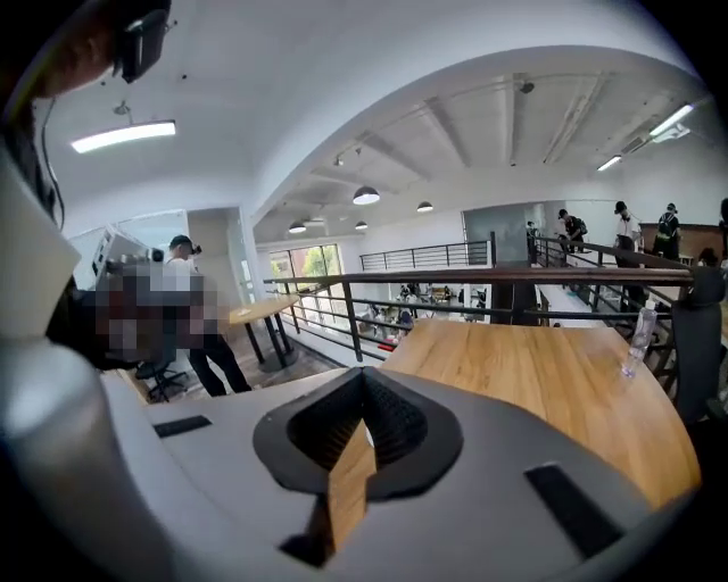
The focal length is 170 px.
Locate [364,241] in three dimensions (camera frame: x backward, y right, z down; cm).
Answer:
(-836.1, 10.2, -239.9)

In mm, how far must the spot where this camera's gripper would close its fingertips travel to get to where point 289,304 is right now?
1774

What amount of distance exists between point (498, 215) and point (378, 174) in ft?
13.62

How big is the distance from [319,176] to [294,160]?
3.33m

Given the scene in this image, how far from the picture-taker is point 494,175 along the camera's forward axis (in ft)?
13.35

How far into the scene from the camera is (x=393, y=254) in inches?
297.21

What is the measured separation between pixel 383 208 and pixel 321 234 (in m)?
2.87

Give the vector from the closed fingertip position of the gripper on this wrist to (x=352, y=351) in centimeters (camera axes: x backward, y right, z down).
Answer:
(-175.9, -11.0, 64.5)

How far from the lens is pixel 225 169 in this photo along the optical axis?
2068 mm

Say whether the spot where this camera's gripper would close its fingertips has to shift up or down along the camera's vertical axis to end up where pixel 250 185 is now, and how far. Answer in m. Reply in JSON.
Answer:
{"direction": "up", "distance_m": 1.852}

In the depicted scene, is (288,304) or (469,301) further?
(469,301)

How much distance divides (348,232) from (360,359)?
652.9cm

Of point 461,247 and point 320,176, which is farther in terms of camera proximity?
point 461,247

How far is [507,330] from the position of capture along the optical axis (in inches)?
22.79

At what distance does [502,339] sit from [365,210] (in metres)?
7.86

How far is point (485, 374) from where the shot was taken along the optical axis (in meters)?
0.42

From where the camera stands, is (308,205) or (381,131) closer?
(381,131)

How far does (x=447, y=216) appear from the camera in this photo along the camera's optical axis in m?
5.65

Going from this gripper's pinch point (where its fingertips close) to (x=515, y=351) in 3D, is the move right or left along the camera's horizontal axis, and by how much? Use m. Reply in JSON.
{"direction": "right", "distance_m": 0.531}

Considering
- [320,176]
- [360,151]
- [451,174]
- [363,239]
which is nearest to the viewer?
[360,151]

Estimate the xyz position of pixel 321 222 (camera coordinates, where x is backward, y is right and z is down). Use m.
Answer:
(-5.940, -1.498, -2.463)

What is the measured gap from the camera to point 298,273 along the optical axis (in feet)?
23.18

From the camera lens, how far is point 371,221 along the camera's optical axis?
7448 mm

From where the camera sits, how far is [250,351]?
2.35 meters

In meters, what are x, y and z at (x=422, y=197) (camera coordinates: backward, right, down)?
(-5.798, 2.245, -3.467)

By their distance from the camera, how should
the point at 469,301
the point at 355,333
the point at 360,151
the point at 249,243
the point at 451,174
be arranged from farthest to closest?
1. the point at 469,301
2. the point at 451,174
3. the point at 360,151
4. the point at 249,243
5. the point at 355,333

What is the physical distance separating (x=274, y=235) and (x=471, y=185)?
6903mm
